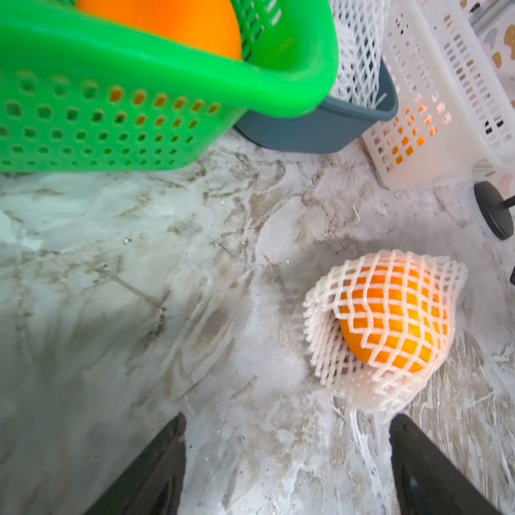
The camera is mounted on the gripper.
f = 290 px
Prompt: Along the image's horizontal axis, which side of the orange seen at (382, 295) do the jaws fall on?
1: left
2: right
Response: 1

Prompt: Considering the location of the green basket seen at (21, 84), what displacement along the camera's left/right, up/down and forward/back would the orange seen at (382, 295) need to reach it?
1: right 12.6 cm; down 6.1 cm; back 9.5 cm
2: right 12.6 cm; up 6.1 cm; back 9.5 cm
3: left 12.6 cm; down 6.1 cm; back 9.5 cm
4: left 12.6 cm; up 6.1 cm; back 9.5 cm
Response: 4

